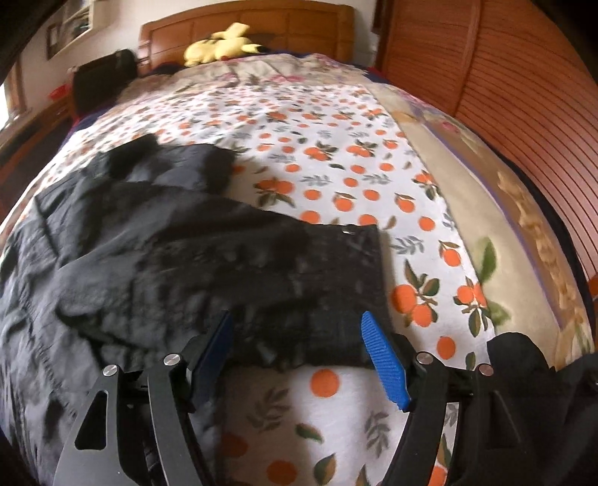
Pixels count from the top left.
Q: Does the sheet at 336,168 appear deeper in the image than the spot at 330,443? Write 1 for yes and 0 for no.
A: 1
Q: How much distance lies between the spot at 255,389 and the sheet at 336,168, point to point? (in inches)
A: 10.9
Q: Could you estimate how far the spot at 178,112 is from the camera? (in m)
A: 0.473
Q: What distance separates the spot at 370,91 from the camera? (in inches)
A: 19.4
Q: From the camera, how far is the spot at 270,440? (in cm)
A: 11.5
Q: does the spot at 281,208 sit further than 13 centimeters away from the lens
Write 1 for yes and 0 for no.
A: 1
